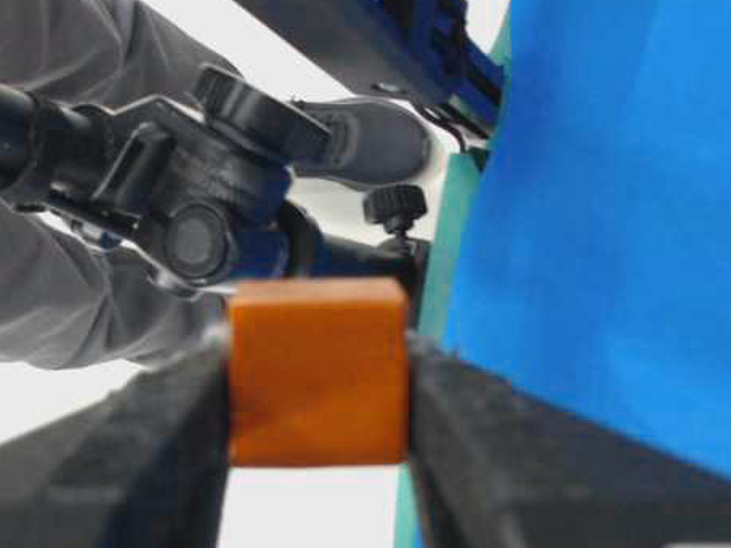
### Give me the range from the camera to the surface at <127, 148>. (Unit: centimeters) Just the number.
28.6

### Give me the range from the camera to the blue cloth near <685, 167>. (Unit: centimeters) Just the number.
38.9

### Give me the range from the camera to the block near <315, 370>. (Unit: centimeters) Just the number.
14.4

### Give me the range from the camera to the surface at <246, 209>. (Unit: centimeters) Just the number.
28.8

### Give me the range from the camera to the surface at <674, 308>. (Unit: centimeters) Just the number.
38.6

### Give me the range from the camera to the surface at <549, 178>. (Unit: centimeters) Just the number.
39.6

